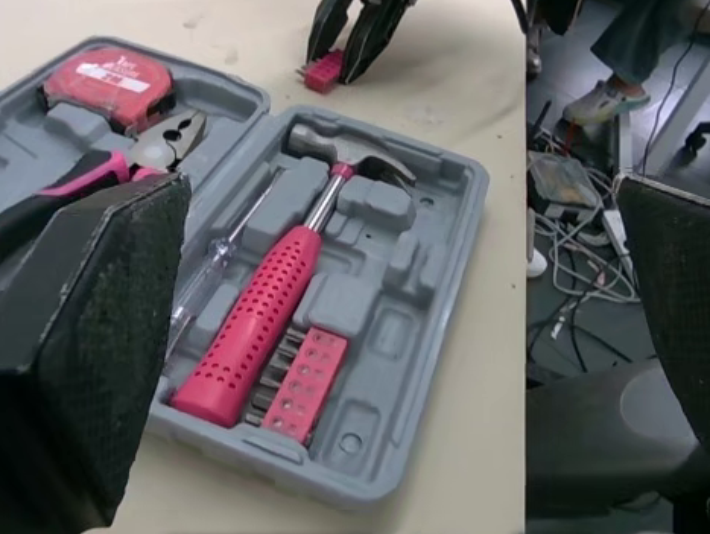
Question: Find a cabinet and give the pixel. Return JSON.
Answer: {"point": null}

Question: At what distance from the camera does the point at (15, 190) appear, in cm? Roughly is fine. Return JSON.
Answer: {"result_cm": 28}

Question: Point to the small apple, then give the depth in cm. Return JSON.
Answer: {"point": null, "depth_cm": null}

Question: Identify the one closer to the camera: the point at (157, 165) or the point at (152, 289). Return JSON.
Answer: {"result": "point at (152, 289)"}

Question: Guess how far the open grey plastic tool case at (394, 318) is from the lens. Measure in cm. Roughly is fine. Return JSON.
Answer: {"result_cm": 26}

